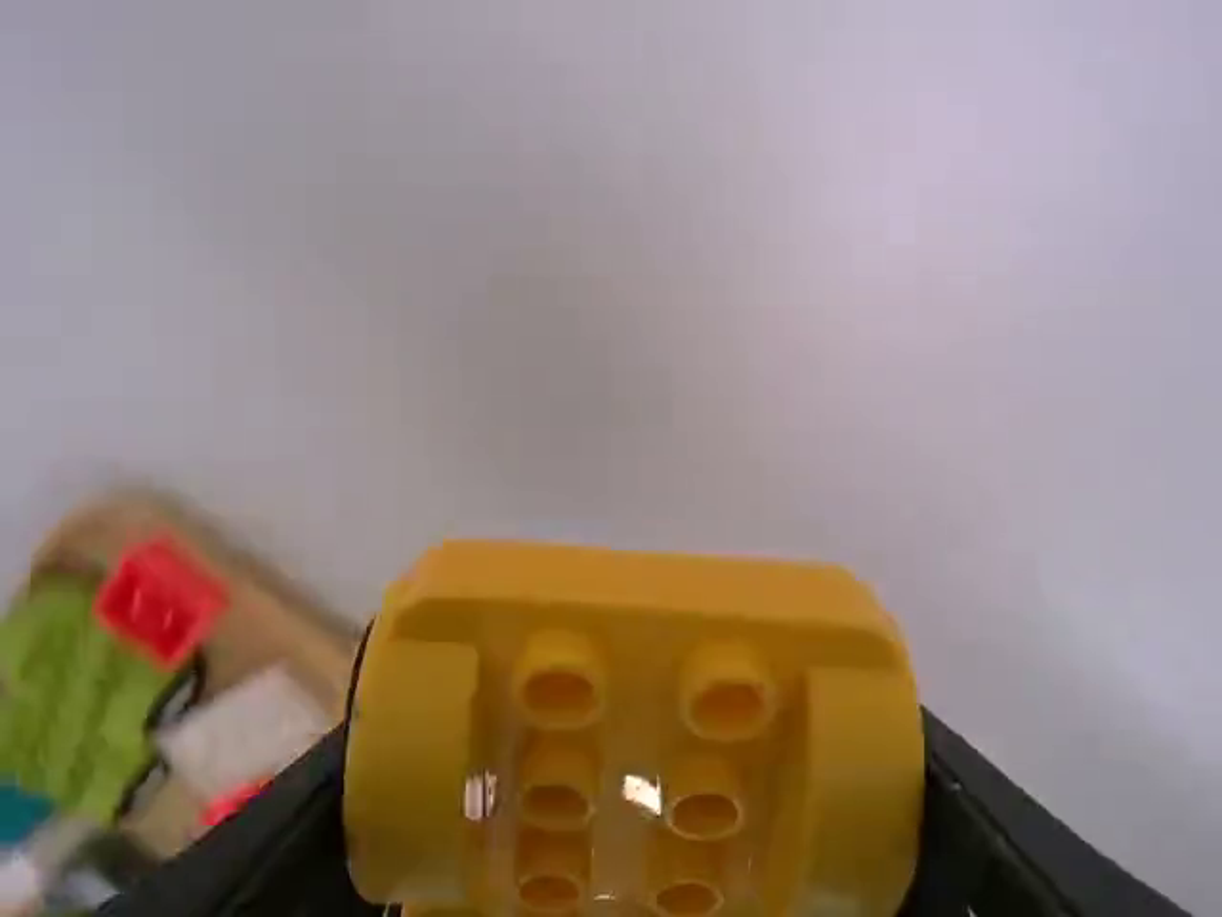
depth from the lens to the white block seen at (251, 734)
~268 millimeters
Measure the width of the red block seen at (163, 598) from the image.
~36 millimeters
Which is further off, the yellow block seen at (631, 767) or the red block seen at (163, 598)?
The red block
